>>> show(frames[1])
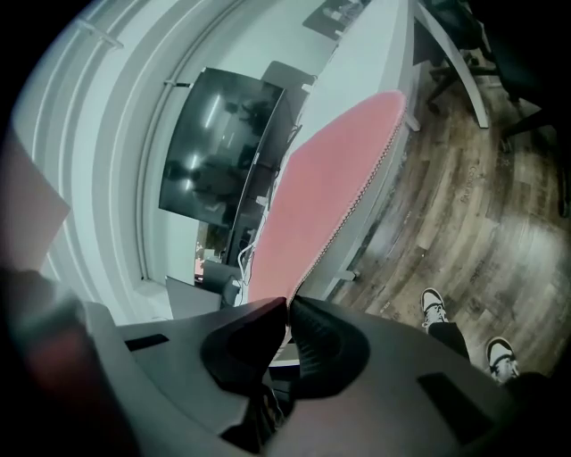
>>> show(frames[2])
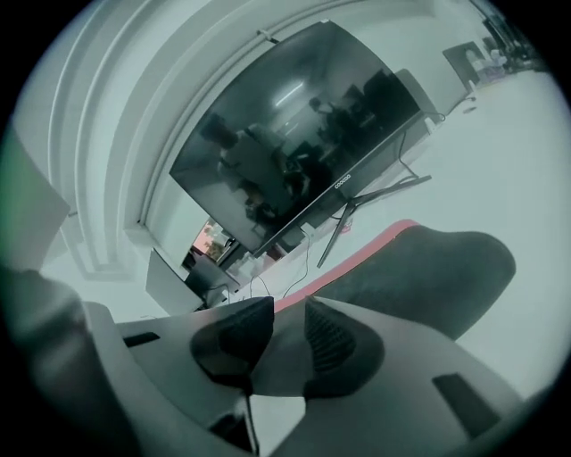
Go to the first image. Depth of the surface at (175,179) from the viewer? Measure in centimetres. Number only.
43.7
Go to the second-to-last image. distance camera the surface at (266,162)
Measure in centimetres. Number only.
57.4
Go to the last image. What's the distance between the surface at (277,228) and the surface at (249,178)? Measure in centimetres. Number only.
14.3
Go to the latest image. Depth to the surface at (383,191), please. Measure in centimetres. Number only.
30.1
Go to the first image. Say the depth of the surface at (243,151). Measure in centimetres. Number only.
46.1
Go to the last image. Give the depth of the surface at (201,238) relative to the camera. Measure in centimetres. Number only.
123.8
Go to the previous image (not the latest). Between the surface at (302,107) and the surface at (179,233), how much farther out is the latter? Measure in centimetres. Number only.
40.5
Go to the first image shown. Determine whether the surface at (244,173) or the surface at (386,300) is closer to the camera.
surface at (244,173)
